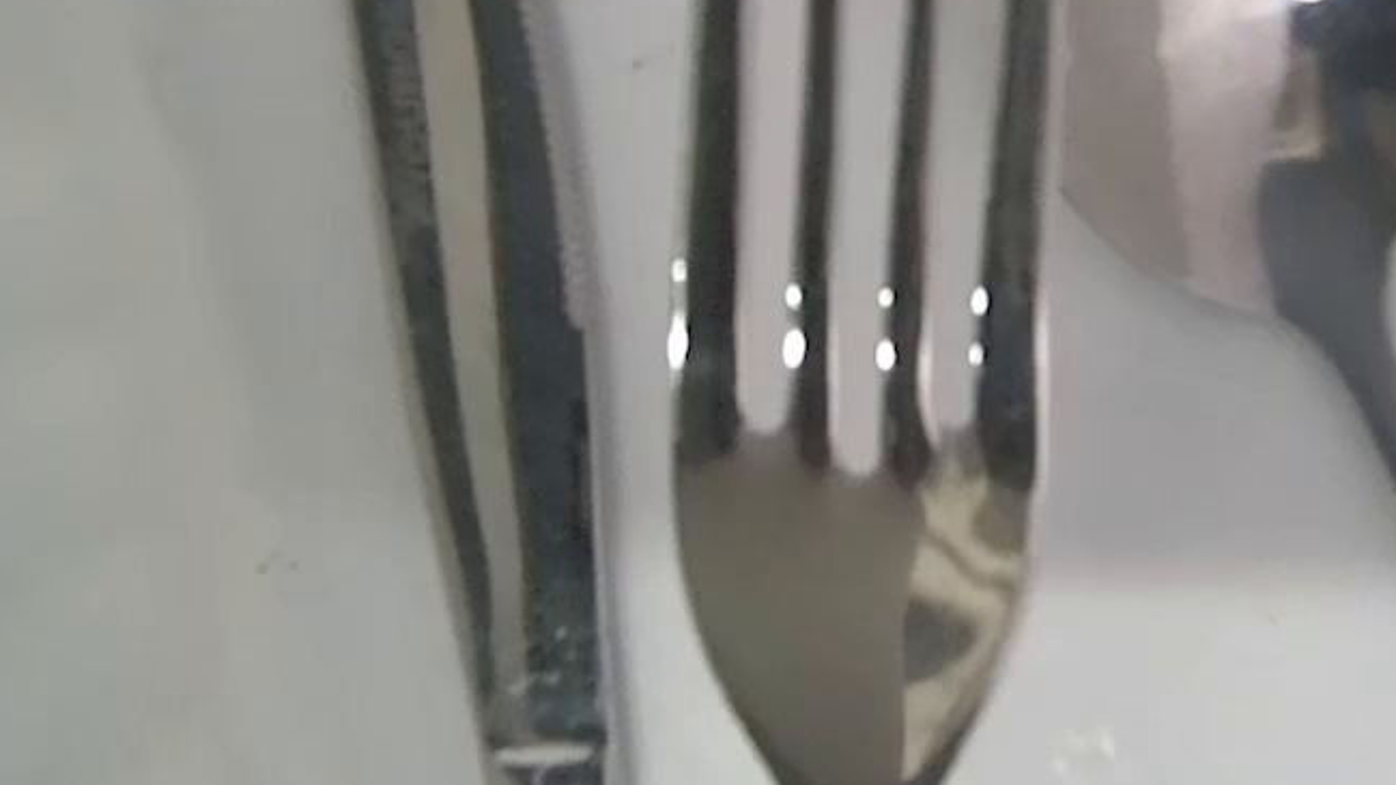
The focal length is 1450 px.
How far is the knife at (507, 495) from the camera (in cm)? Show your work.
True size ≈ 1.4 cm
Edge pixels: (434, 507), (593, 482)
Size in pixels = √((593 - 434)² + (507 - 482)²) = 161 px
Distance = focal length · true size / size in pixels = 1450 · 1.4 / 161 = 12.6 cm
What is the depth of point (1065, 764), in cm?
13.0
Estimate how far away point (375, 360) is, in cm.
12.6
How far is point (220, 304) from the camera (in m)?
0.125
